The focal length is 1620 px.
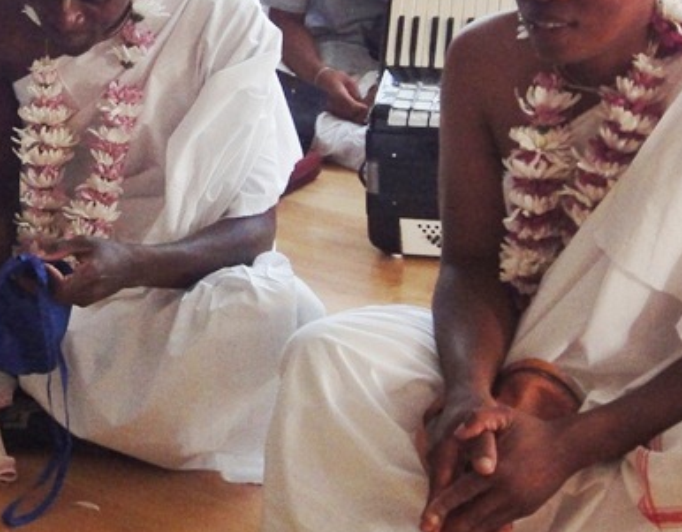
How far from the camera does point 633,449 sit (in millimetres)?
2344

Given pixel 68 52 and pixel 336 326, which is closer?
pixel 336 326

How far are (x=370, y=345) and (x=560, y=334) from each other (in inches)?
11.8

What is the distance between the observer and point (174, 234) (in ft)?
9.81

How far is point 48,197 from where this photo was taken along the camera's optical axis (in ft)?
10.0

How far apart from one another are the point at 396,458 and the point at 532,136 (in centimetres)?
55

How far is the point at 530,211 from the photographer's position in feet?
8.51

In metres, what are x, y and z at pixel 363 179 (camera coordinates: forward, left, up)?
(4.63, -0.06, 0.25)

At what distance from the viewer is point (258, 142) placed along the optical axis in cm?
305

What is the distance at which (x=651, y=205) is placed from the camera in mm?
2355

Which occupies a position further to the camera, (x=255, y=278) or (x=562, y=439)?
(x=255, y=278)

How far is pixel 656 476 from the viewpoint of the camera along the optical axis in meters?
2.27

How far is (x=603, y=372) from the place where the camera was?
246 centimetres

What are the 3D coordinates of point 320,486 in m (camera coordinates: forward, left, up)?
(2.53, 0.03, -0.34)

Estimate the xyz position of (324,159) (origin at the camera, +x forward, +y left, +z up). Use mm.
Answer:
(5174, 54, 339)

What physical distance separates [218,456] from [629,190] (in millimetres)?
1025

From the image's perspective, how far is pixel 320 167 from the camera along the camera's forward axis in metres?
5.09

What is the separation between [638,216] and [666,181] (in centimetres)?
7

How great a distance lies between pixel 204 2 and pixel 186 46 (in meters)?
0.09

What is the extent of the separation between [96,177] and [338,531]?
89 centimetres

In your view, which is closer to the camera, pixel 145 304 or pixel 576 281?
pixel 576 281
